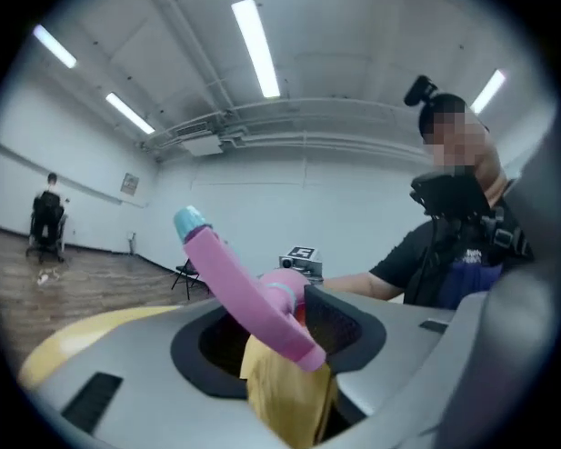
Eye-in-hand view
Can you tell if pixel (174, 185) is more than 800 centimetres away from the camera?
No.
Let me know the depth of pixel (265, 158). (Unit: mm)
3693
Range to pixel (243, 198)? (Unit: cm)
353.9
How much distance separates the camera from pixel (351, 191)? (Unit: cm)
314.7
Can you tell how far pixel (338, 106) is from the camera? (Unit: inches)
109.6
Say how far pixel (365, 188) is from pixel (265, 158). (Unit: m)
2.821
